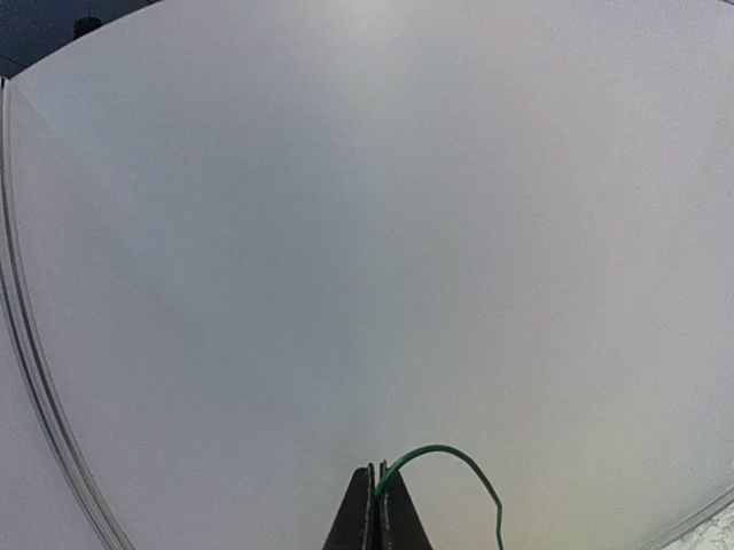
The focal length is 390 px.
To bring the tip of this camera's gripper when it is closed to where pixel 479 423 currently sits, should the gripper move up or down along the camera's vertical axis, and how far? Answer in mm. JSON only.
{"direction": "down", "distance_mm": 108}

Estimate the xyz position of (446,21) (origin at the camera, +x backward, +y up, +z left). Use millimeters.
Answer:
(-346, 281, -78)

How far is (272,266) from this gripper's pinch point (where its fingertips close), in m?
0.309

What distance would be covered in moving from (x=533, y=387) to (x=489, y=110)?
0.311 meters

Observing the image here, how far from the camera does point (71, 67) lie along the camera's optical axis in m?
0.319

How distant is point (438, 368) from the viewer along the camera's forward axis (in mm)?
401

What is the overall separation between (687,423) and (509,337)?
38.4 centimetres

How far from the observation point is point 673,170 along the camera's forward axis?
0.386 meters

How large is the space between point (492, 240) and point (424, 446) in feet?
0.789

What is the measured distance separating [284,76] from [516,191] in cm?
26.7

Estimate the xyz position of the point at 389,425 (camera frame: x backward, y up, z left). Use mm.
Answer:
(-407, -157, -17)

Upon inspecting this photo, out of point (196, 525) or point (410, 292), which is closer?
point (410, 292)

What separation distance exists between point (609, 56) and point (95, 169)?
621mm

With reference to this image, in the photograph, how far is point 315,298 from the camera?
383 millimetres

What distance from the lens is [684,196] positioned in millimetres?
392

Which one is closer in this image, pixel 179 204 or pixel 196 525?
pixel 179 204

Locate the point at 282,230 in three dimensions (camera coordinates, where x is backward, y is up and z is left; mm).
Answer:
(-371, 51, 90)

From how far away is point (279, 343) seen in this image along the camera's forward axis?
387 millimetres

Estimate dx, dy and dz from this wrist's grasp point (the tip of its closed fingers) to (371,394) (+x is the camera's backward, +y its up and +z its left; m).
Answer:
(-0.308, -0.066, 0.004)

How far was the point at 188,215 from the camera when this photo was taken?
0.362m

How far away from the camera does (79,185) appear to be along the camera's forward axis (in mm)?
346

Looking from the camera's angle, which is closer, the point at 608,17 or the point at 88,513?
the point at 608,17

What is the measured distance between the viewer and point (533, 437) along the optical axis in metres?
0.421

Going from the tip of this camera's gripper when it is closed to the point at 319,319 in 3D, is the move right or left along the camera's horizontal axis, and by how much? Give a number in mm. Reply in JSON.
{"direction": "left", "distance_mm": 56}

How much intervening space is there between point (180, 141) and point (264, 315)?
8.00 inches
